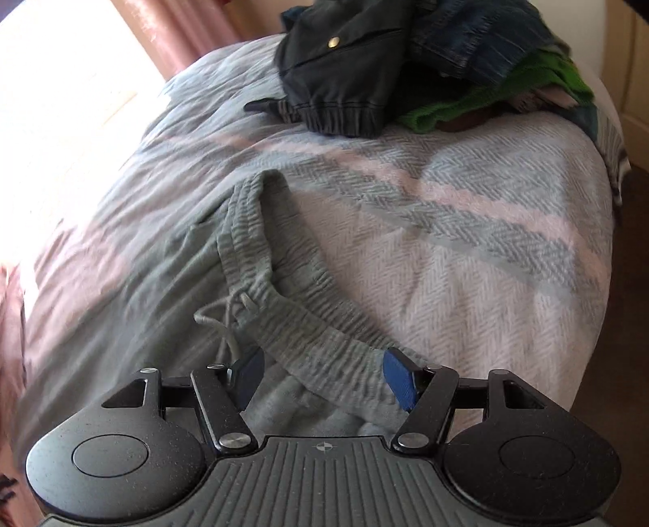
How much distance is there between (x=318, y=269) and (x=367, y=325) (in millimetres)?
68

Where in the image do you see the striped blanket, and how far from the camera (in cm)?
(467, 251), 23.6 cm

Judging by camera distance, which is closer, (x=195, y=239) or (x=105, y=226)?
(x=195, y=239)

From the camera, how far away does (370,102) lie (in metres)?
0.301

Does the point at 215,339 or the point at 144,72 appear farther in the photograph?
the point at 144,72

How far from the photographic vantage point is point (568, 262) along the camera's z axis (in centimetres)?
18.7

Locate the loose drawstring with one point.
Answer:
[219,320]

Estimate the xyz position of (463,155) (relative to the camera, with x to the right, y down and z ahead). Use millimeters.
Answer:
(152, -140, 287)

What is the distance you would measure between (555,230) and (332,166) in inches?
9.94

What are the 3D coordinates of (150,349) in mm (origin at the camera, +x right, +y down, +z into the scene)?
(-177, 68, 269)

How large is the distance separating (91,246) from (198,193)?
32.8 centimetres

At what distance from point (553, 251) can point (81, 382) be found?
0.605 metres

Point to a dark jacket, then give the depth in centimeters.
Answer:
[345,69], 29.3 centimeters

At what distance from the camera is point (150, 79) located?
4.636ft

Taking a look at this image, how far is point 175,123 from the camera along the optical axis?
641 millimetres

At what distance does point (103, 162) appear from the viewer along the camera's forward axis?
0.774 meters

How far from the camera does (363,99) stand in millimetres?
305

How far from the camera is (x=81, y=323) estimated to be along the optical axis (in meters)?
0.395

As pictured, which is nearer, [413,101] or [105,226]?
[413,101]

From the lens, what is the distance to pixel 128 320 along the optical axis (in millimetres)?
356
